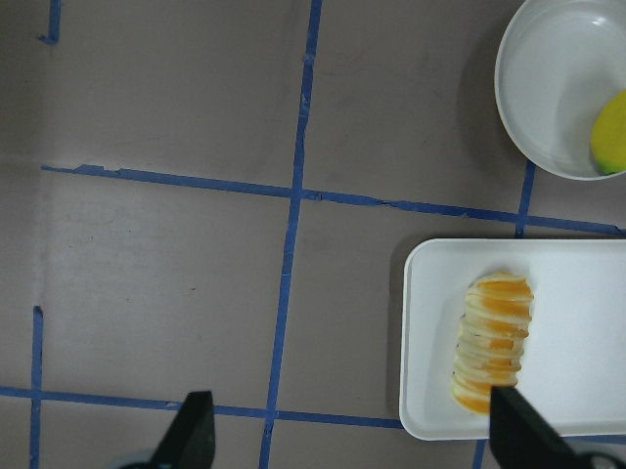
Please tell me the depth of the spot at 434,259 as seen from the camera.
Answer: about 47.2 centimeters
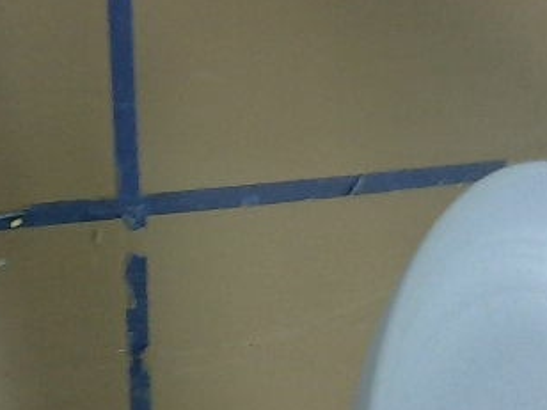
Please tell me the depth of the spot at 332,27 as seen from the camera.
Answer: about 36.4 centimeters
